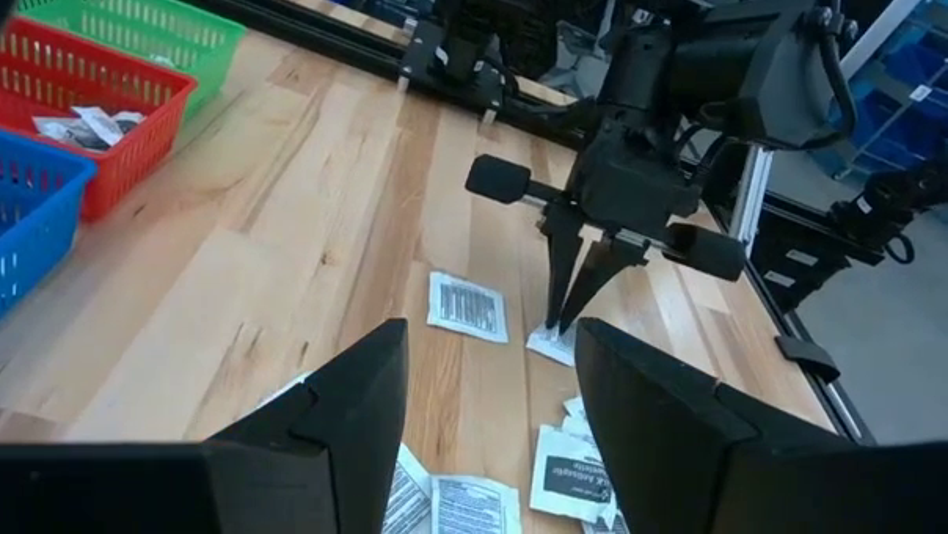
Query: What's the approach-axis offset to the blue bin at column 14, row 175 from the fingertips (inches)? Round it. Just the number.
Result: 6
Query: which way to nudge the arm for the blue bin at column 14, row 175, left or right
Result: left
